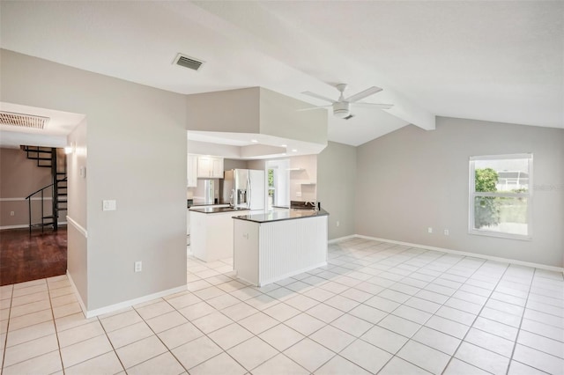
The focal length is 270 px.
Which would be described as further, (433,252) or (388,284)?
(433,252)

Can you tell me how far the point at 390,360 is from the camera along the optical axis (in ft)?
7.14

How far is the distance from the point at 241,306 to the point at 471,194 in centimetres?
503

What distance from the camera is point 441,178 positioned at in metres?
5.71

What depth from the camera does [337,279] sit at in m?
4.04

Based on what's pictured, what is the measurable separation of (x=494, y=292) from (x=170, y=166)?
15.2ft

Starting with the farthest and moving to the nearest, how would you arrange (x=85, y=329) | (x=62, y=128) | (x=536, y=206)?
(x=536, y=206)
(x=62, y=128)
(x=85, y=329)

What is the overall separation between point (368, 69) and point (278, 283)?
3046 mm

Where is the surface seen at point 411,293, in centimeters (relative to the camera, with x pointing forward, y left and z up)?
(354, -173, -142)

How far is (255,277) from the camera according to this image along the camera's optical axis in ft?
12.3

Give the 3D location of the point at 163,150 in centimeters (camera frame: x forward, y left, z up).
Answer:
(335, 149, 46)

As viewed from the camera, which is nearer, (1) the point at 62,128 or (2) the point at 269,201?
(1) the point at 62,128

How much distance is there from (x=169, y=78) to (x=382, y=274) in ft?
13.5

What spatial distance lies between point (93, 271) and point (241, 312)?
1.66 metres

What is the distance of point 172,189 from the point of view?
11.3 feet

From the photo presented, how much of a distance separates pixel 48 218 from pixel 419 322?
9892mm

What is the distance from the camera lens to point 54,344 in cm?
235

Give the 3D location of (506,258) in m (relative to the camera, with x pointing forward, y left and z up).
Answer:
(4.96, -4.19, -1.32)

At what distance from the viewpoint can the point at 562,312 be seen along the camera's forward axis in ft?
9.93

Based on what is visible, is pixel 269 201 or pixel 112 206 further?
pixel 269 201

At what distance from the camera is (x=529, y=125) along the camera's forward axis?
465cm

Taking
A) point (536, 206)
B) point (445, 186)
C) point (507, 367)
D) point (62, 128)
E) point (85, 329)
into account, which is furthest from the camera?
point (445, 186)

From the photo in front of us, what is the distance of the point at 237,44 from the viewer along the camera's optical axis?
2.33 m
